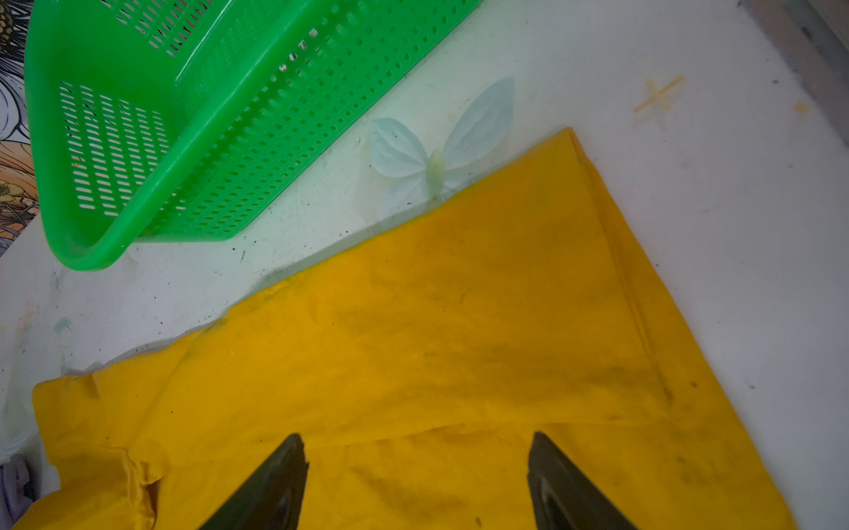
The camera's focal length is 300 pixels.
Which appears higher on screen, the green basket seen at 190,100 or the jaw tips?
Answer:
In the photo, the green basket seen at 190,100 appears higher than the jaw tips.
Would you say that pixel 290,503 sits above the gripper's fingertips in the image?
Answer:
No.
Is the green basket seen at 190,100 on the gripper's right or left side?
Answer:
Left!
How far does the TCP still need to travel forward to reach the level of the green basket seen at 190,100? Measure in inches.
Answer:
Around 11.7 inches forward.
